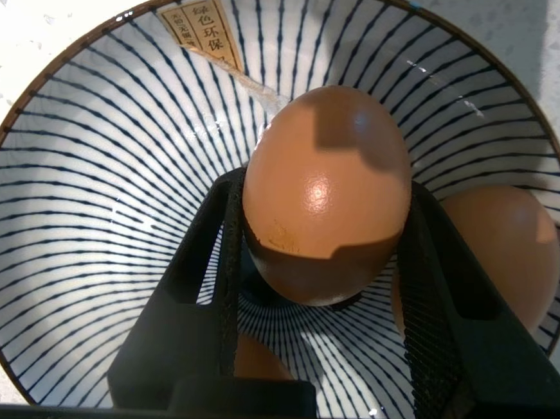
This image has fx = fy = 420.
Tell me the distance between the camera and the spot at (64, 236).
about 13.3 centimetres

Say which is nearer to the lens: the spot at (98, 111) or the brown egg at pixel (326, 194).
the brown egg at pixel (326, 194)

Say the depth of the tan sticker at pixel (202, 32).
about 11.0 centimetres

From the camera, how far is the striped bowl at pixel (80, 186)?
about 12.9 centimetres

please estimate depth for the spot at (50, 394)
about 13.6 centimetres

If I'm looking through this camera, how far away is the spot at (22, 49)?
about 12.8 centimetres

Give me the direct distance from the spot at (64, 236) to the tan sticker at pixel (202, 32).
about 7.7 centimetres

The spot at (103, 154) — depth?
about 12.7 centimetres

